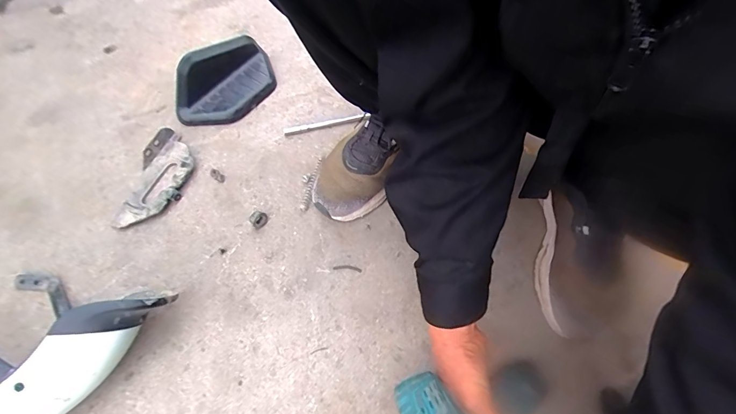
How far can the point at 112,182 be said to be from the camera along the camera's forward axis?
0.59 meters

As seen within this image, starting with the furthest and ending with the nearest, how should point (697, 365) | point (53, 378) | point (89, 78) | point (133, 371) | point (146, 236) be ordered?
point (89, 78), point (146, 236), point (133, 371), point (53, 378), point (697, 365)

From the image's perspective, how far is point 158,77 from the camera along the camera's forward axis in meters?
0.70

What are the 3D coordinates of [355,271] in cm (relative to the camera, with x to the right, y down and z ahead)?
(-1.7, 9.2, 53.8)

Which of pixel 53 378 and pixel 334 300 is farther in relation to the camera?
pixel 334 300

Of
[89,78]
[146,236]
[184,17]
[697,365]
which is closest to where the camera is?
[697,365]

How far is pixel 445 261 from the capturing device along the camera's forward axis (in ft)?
1.21

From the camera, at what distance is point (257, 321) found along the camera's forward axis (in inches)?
20.00

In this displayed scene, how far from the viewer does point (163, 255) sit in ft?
1.79

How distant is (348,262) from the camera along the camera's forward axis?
545mm

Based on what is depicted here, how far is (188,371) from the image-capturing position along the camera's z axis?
480 mm

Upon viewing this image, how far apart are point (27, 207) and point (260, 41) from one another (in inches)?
18.58

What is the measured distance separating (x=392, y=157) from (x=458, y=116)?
0.23 m

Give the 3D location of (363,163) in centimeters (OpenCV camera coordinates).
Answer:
(-0.7, -6.2, 54.2)

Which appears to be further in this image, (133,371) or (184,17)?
(184,17)

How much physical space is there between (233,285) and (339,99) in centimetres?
35.6

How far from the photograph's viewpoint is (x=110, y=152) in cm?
61.4

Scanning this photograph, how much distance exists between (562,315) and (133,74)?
81.3 centimetres

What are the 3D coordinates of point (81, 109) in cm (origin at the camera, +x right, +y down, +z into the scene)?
(-50.6, -17.2, 66.7)

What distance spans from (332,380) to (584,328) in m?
0.33

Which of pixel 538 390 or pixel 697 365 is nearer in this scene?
pixel 697 365

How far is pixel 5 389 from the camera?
0.38 m

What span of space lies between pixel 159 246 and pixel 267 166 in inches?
7.74
